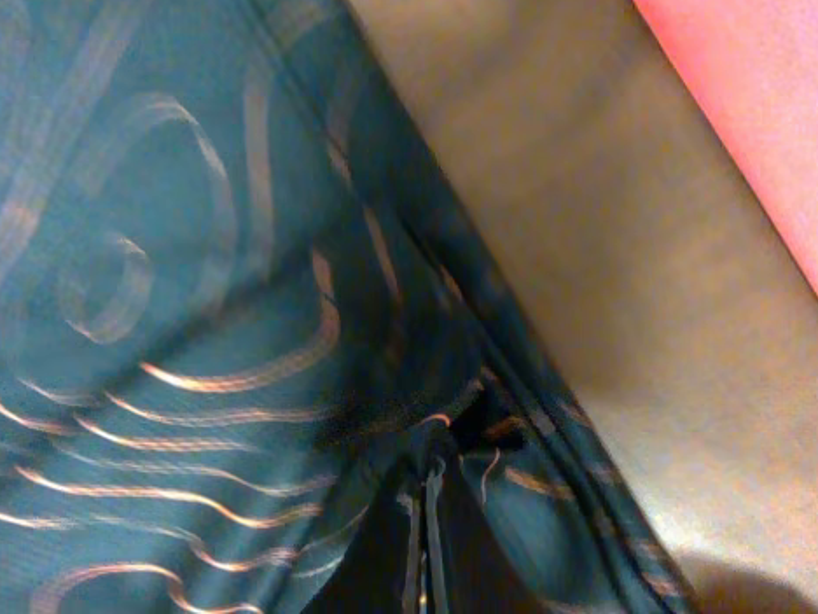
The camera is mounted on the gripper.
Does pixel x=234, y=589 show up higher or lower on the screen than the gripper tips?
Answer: Lower.
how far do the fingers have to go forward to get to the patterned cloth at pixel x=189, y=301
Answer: 4.6 cm.
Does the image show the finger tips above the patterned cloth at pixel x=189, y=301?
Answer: No.
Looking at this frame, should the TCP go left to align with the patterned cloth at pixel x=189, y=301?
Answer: Yes.
